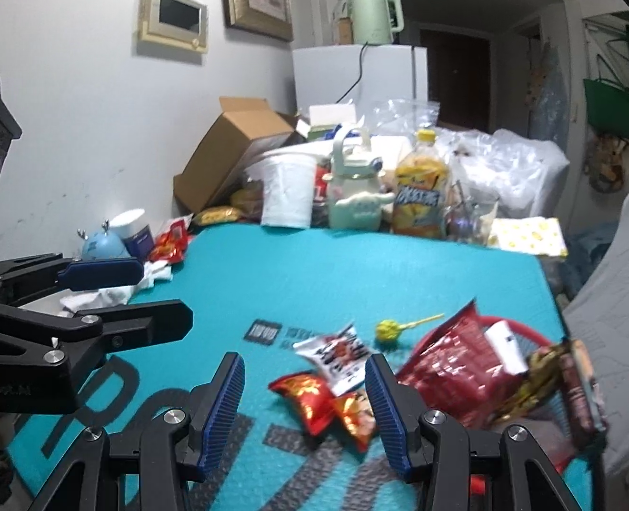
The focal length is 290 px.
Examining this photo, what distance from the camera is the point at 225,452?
206mm

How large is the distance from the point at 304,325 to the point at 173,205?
1.544 ft

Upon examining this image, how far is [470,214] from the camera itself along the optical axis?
0.445m

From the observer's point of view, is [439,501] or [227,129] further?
[227,129]

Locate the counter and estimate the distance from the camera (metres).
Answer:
(311, 271), 0.425 metres

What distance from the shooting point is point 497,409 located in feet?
0.568

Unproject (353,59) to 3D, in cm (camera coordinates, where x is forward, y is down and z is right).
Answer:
(90.1, -72.7, 14.7)

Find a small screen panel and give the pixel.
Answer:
[174,18]

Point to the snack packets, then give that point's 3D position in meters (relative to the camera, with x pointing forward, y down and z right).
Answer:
(330,377), at (0.256, 0.113, 0.015)

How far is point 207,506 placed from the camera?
0.524 feet

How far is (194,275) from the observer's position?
0.441 metres

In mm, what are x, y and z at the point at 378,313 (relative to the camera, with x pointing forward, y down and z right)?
(349, 70, 79)

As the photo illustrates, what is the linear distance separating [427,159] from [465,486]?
461 millimetres

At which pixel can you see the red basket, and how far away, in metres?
[524, 333], 0.232 metres

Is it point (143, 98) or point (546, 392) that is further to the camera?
point (143, 98)

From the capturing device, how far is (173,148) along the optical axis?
594 mm

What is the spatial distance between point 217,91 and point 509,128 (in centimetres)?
320.5

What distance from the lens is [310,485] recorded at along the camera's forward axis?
181mm

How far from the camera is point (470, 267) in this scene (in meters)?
0.398

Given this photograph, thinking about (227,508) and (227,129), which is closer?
(227,508)
